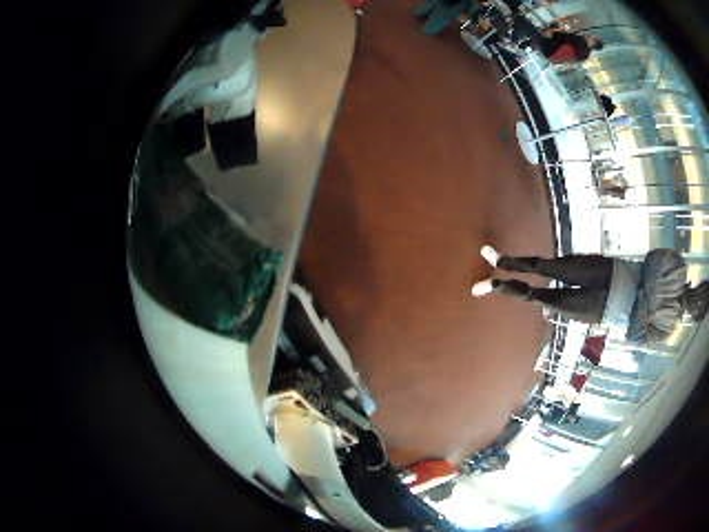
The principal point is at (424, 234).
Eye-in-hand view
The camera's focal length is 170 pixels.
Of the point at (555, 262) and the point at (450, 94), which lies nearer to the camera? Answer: point at (555, 262)
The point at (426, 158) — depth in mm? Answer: 1046
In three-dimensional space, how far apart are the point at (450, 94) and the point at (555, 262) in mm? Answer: 1544
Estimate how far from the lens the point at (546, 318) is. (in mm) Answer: 2091
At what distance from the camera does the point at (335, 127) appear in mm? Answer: 753
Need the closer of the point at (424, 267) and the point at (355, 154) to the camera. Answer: point at (355, 154)
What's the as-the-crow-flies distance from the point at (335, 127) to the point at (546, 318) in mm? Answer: 3366
